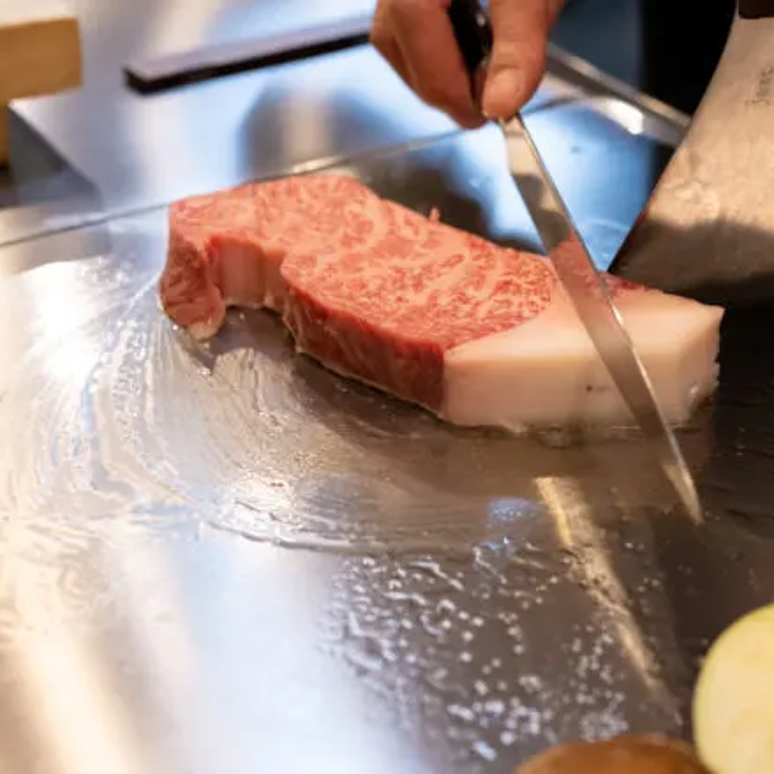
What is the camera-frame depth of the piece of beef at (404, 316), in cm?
70.7
